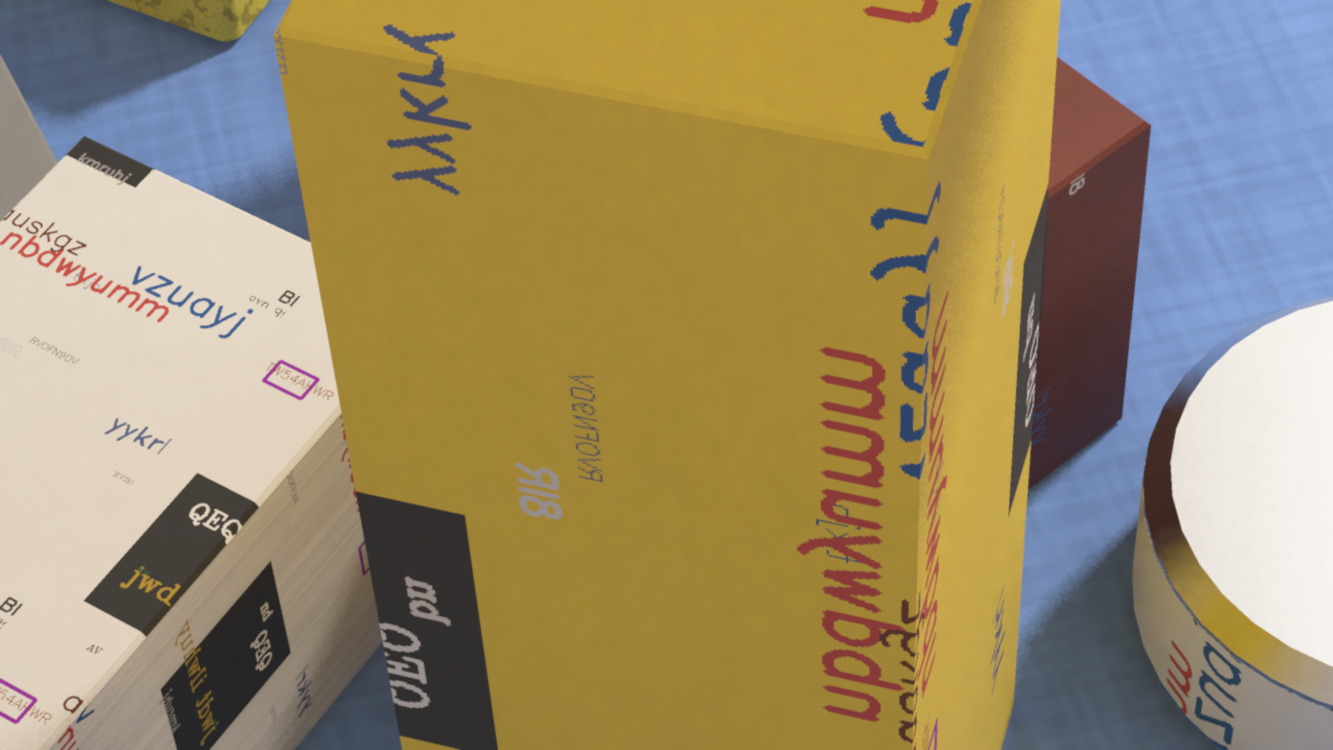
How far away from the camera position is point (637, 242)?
38.0cm

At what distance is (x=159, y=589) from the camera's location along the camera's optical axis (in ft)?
1.653

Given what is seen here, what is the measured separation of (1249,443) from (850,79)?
20.3 centimetres

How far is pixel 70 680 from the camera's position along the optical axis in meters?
0.494

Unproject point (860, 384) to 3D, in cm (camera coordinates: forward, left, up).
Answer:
(38.8, -2.2, -0.1)

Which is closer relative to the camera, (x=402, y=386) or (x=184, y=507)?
(x=402, y=386)

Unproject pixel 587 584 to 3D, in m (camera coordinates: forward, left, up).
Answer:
(0.435, 0.010, -0.026)

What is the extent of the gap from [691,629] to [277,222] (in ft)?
0.717

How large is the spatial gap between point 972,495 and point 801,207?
9.2cm

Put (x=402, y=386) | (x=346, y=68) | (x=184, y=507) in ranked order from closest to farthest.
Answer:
1. (x=346, y=68)
2. (x=402, y=386)
3. (x=184, y=507)

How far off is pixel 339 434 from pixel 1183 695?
0.457ft

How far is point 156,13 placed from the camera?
0.663m

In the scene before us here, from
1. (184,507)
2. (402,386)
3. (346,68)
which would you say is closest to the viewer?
(346,68)

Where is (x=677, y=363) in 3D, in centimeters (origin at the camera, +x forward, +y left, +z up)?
(39.5, -0.1, 0.1)

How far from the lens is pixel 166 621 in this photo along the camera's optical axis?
1.650 feet

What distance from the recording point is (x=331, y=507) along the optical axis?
1.754ft

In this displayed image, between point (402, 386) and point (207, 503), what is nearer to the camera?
point (402, 386)

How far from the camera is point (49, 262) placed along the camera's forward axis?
545mm

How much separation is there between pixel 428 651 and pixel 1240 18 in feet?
0.863

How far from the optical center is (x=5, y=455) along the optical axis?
0.521 meters

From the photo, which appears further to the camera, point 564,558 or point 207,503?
point 207,503

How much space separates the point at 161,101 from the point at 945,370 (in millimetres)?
287

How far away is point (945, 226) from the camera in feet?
1.238
